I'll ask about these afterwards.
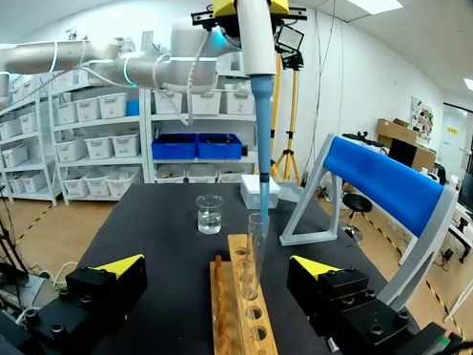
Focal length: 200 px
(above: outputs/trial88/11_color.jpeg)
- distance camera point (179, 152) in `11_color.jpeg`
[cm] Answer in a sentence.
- Seen from the camera, point (179, 152) in `11_color.jpeg` lies at a depth of 177.4 cm.
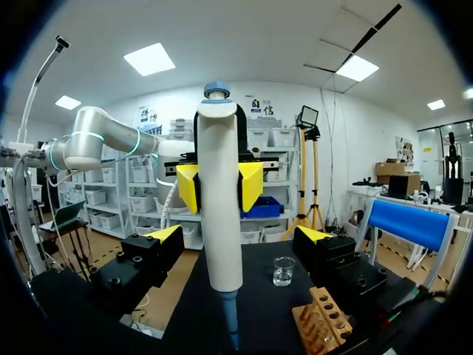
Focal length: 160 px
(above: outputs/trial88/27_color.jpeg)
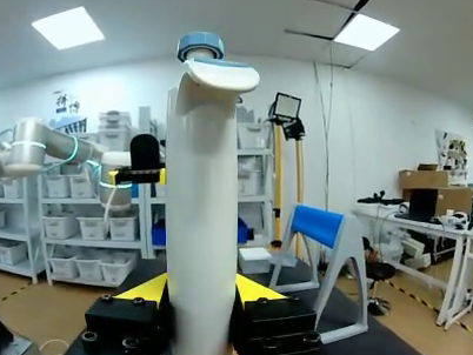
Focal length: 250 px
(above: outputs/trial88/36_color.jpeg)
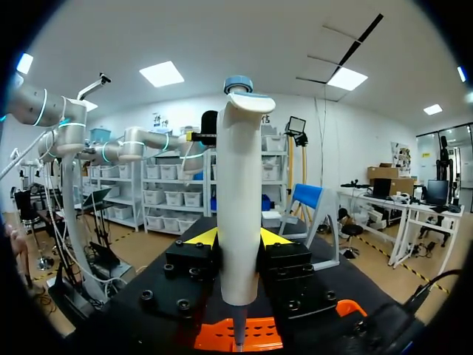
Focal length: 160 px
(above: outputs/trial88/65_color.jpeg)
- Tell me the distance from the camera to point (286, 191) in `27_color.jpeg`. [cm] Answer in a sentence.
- The image puts point (286, 191) in `27_color.jpeg` at a depth of 235.4 cm.
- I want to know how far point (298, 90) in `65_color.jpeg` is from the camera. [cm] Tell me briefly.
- Measured from the camera, point (298, 90) in `65_color.jpeg` is 253.2 cm away.
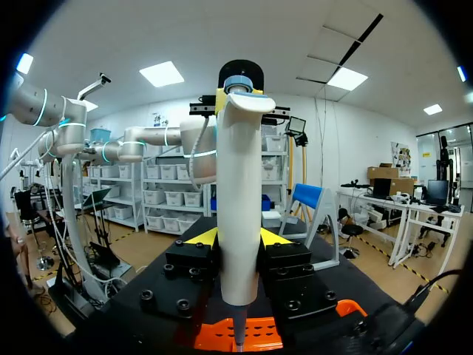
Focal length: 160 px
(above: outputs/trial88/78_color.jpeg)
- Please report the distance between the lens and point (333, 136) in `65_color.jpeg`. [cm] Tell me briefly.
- The depth at point (333, 136) in `65_color.jpeg` is 268.2 cm.
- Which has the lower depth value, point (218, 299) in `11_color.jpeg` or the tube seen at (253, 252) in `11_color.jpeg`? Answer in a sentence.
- Looking at point (218, 299) in `11_color.jpeg` and the tube seen at (253, 252) in `11_color.jpeg`, the camera sits closer to the tube seen at (253, 252) in `11_color.jpeg`.
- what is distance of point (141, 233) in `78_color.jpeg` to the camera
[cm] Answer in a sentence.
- The distance between the lens and point (141, 233) in `78_color.jpeg` is 222.4 cm.
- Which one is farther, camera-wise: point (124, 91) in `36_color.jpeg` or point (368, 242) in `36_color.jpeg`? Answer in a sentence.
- As for point (124, 91) in `36_color.jpeg` and point (368, 242) in `36_color.jpeg`, the farther away is point (124, 91) in `36_color.jpeg`.
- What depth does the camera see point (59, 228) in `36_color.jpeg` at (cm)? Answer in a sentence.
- The distance from the camera to point (59, 228) in `36_color.jpeg` is 195.7 cm.
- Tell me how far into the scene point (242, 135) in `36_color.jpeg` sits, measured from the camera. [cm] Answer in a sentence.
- The camera sees point (242, 135) in `36_color.jpeg` at a depth of 224.7 cm.
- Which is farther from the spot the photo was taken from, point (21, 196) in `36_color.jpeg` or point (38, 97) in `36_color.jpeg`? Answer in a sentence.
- Of point (21, 196) in `36_color.jpeg` and point (38, 97) in `36_color.jpeg`, the more distant from the viewpoint is point (38, 97) in `36_color.jpeg`.
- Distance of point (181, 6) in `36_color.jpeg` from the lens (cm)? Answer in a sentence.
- Point (181, 6) in `36_color.jpeg` has a depth from the camera of 179.2 cm.
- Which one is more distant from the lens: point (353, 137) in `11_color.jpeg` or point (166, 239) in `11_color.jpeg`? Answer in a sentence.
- From the camera's viewpoint, the farther of point (353, 137) in `11_color.jpeg` and point (166, 239) in `11_color.jpeg` is point (353, 137) in `11_color.jpeg`.
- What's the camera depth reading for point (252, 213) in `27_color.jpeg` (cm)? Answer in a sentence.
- The estimated depth of point (252, 213) in `27_color.jpeg` from the camera is 177.4 cm.
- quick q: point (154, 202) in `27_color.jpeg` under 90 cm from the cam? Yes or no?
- no
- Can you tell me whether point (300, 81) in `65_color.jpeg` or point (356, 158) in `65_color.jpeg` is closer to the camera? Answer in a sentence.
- Between point (300, 81) in `65_color.jpeg` and point (356, 158) in `65_color.jpeg`, the lens is nearest to point (300, 81) in `65_color.jpeg`.
